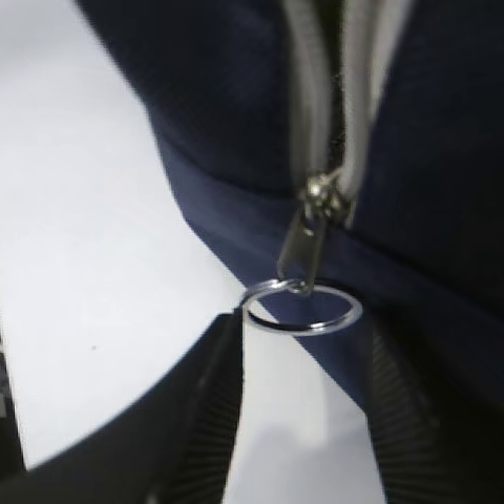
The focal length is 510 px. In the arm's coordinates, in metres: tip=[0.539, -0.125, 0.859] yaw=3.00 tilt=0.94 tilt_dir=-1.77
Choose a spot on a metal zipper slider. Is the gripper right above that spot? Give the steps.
Metal zipper slider: at (322, 207)
Going straight down, the gripper lands at: (285, 396)
Offset right in the picture ≈ -0.001 m
Offset up in the picture ≈ 0.012 m
Picture right, in the arm's axes = (cos(yaw), sin(yaw)) = (cos(3.00), sin(3.00)) = (-0.990, 0.141)
Picture up, in the arm's axes = (-sin(yaw), cos(yaw)) = (-0.141, -0.990)
Move = offset right * picture right + offset up * picture up = -0.001 * (-0.990, 0.141) + 0.012 * (-0.141, -0.990) = (-0.001, -0.012) m
New position = tip + move = (0.539, -0.125) + (-0.001, -0.012) = (0.538, -0.137) m
Distance to move = sqrt((-0.001)^2 + (-0.012)^2) = 0.012 m
Lined up (within 0.02 m)? 0.012 < 0.02, so yes
